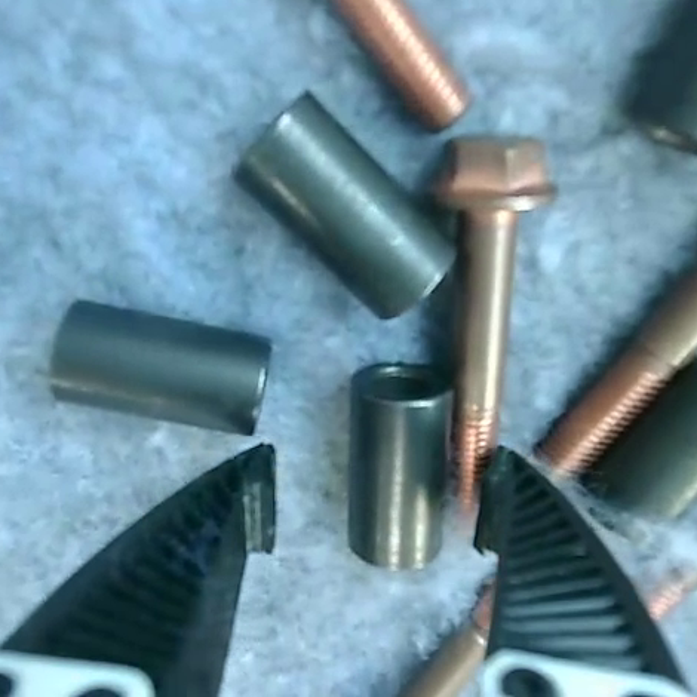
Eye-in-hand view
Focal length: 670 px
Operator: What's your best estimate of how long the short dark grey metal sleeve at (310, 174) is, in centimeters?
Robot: 3.4 centimeters
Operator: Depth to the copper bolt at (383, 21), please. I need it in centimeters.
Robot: 9.9 centimeters
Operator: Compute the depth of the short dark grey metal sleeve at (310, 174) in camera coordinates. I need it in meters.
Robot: 0.098 meters
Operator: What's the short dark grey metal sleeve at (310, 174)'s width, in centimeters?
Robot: 1.6 centimeters
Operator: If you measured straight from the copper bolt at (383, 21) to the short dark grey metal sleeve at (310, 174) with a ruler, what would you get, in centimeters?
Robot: 2.5 centimeters
